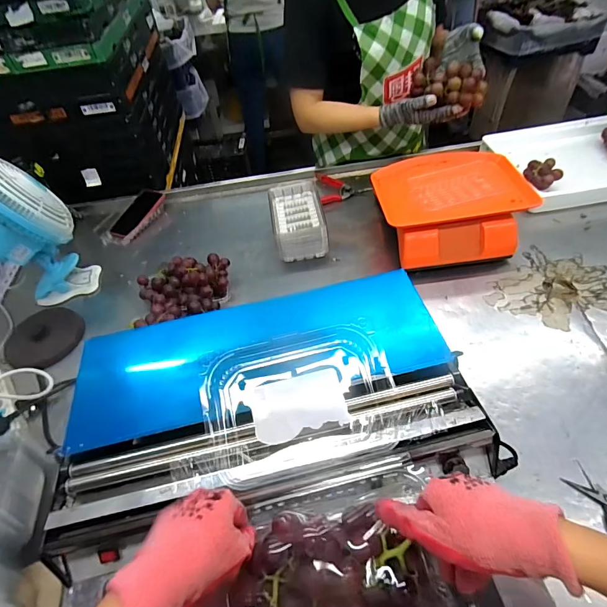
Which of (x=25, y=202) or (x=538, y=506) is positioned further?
(x=25, y=202)

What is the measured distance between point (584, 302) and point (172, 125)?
4.133 feet

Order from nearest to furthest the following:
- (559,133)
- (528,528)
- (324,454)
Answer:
(528,528)
(324,454)
(559,133)

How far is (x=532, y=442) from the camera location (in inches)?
22.24

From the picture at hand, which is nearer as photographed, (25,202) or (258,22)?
(25,202)

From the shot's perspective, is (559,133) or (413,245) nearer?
(413,245)

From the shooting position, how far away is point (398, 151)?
1.05 meters

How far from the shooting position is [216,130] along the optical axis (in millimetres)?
2179

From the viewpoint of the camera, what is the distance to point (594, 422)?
571mm

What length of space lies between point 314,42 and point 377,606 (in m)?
1.01

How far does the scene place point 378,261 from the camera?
836 mm

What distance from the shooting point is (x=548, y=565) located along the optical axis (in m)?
0.23

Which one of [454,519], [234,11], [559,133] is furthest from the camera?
[234,11]

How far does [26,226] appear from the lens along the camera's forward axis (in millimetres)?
657

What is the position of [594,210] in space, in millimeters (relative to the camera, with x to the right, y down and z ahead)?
(713, -227, 923)

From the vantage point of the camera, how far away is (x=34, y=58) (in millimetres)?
799

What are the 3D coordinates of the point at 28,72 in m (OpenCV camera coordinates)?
(-0.596, -0.500, 0.817)

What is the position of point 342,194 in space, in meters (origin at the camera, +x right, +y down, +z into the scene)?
(0.105, -0.291, 1.006)

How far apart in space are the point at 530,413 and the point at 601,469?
0.11 m

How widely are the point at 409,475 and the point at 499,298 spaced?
0.50 metres

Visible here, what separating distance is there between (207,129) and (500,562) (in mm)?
2262

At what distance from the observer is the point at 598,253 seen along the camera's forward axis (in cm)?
82.8

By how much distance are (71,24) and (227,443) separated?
89.0 centimetres
